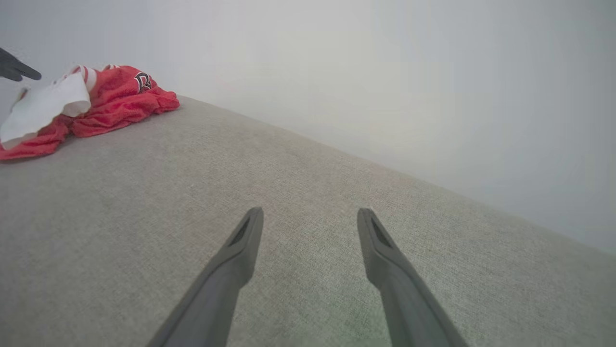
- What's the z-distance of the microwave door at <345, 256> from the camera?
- No microwave door visible.
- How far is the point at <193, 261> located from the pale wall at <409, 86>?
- About 37.1 cm.
